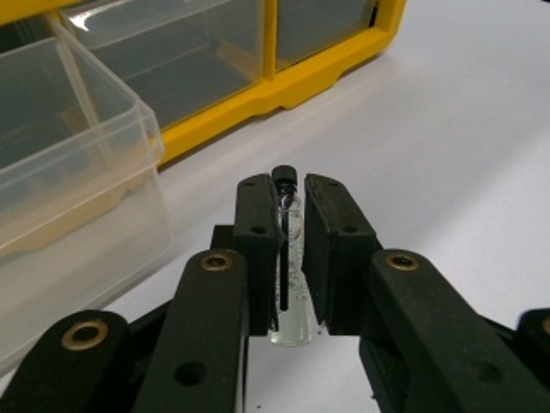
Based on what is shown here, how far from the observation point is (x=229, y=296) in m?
0.065

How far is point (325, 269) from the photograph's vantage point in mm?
84

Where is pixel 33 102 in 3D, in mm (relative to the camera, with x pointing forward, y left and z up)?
(153, 102, 44)

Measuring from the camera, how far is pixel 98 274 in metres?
0.189

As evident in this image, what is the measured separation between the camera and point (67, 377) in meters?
0.051

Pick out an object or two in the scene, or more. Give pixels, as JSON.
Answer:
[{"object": "small clear vial", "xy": [289, 258]}]

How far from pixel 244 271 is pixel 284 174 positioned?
4.7cm

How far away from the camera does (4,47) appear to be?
0.149 m

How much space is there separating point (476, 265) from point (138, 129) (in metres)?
0.182

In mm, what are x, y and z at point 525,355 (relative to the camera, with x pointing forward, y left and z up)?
(61, -41, -24)

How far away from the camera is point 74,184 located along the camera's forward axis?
0.105 metres

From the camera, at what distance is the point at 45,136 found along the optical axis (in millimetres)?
165

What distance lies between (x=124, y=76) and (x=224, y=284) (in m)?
0.156

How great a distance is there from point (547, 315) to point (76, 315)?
0.263ft

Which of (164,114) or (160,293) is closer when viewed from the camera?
(160,293)

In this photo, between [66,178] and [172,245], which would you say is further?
[172,245]

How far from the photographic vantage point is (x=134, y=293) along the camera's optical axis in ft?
0.601
